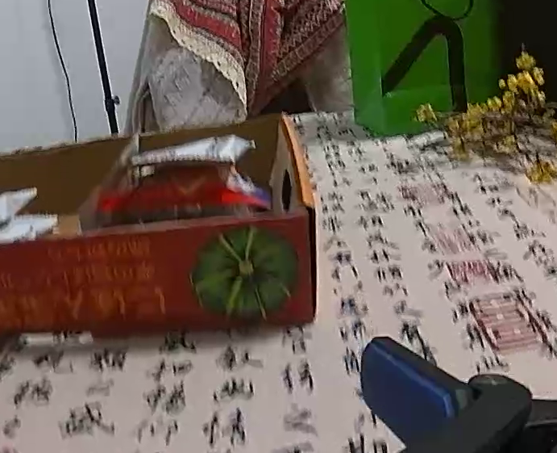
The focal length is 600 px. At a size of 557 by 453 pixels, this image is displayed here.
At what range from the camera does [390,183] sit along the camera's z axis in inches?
21.35

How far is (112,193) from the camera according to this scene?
35.6 centimetres

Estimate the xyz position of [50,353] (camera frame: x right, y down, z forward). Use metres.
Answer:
(-0.133, 0.077, 0.332)

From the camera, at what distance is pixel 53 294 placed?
0.33m

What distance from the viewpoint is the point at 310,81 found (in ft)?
4.41

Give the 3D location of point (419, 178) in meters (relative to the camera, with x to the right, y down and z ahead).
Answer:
(0.132, -0.043, 0.546)

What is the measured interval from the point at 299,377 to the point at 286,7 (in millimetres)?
1054

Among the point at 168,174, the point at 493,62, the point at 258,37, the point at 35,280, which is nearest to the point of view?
the point at 35,280

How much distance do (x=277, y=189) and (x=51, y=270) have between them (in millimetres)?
222

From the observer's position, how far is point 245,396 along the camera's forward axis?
0.29 m

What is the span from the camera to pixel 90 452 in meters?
0.25

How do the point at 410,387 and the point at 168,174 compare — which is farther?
the point at 168,174

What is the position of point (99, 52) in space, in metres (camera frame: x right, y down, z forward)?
(-0.564, -0.561, 1.809)

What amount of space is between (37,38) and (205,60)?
96.0 cm

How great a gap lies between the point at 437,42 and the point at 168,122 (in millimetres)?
723

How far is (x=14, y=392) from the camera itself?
29.6 centimetres

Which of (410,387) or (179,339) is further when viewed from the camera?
(179,339)

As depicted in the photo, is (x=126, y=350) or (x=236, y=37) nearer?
(x=126, y=350)

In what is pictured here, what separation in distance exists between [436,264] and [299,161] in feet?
0.38

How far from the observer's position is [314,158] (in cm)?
63.2

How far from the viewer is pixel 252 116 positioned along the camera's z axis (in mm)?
1289

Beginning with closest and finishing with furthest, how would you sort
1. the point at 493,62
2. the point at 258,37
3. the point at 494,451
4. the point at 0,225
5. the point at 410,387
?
the point at 494,451 → the point at 410,387 → the point at 0,225 → the point at 493,62 → the point at 258,37

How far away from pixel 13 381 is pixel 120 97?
1728 millimetres
